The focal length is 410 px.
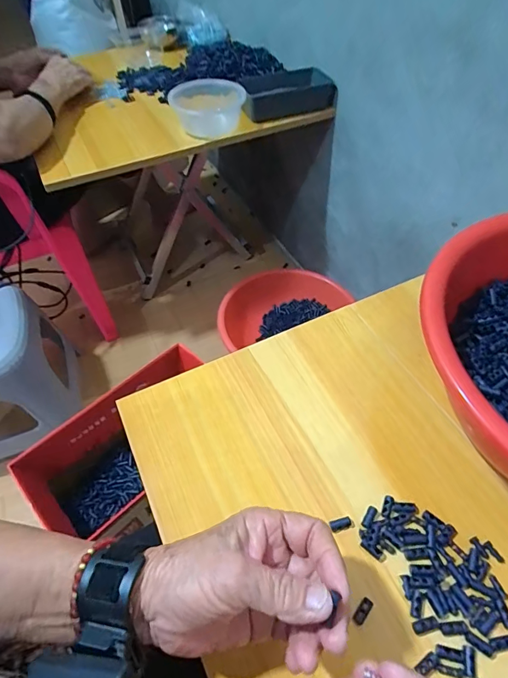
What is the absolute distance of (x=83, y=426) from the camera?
77.2cm

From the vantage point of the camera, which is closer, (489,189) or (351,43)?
(489,189)

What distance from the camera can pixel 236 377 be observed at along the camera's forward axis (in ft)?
1.47

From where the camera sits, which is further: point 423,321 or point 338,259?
point 338,259

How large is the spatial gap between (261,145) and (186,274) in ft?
1.86

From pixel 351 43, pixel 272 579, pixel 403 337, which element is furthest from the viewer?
pixel 351 43

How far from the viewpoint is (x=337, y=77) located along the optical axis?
0.83m

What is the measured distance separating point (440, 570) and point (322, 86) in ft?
2.81

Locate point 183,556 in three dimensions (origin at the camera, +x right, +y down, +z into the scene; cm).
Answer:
(-4.4, 13.4, 25.1)

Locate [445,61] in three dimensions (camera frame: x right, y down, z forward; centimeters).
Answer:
(28.1, -40.6, 59.7)

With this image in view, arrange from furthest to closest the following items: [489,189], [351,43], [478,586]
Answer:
[351,43]
[489,189]
[478,586]

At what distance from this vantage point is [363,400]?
1.444ft

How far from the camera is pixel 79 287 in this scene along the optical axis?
101.9 centimetres

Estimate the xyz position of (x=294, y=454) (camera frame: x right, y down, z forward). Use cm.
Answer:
(4.0, 11.3, 39.7)

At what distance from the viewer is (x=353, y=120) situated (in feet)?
2.78

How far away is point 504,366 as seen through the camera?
1.272 ft

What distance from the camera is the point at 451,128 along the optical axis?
629mm

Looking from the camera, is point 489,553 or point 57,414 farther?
point 57,414

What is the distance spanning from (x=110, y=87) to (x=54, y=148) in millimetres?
267

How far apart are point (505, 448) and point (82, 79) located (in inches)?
38.16

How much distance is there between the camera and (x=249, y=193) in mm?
1600

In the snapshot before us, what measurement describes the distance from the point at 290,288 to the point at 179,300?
0.37 meters

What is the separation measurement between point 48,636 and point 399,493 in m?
0.29
